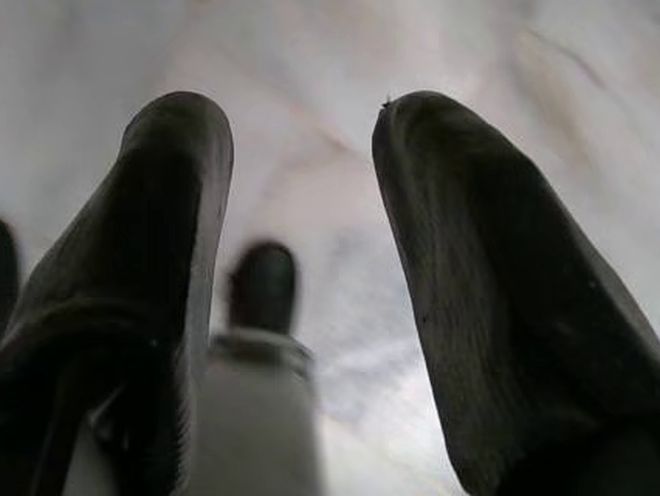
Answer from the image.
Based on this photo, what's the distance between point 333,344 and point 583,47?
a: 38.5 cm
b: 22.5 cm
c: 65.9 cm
a

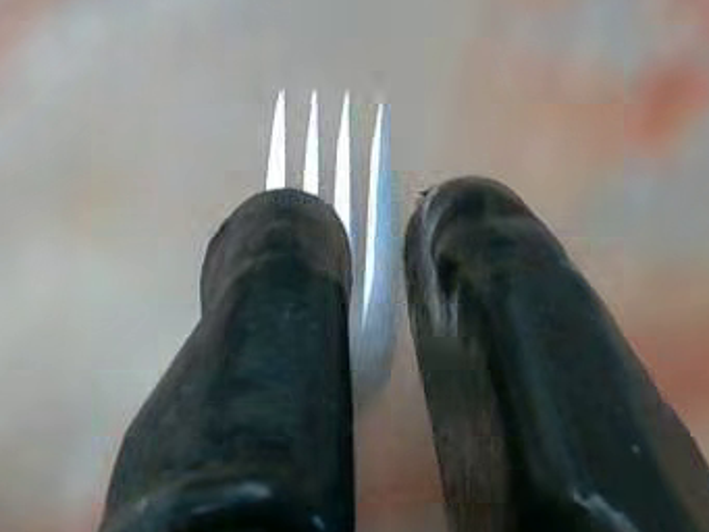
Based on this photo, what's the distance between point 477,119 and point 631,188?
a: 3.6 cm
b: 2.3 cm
a

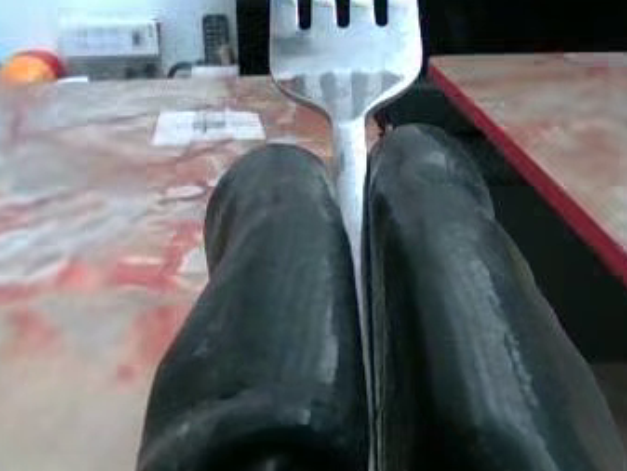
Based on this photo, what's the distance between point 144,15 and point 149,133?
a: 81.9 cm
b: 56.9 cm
b

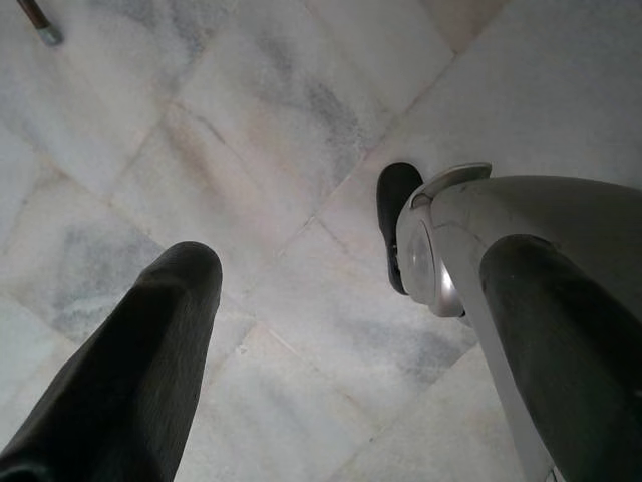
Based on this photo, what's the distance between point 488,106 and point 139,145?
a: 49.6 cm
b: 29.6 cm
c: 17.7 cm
a

